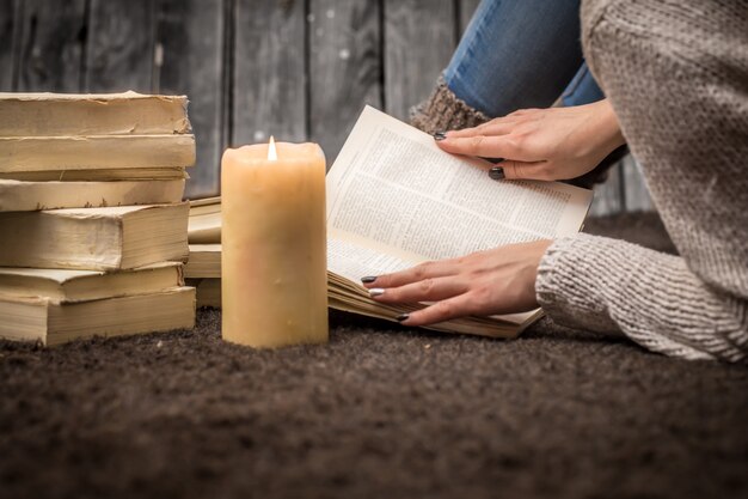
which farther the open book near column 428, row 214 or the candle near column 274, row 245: open book
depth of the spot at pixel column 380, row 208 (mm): 1027
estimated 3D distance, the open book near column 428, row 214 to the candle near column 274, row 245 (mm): 187
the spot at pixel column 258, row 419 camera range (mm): 747
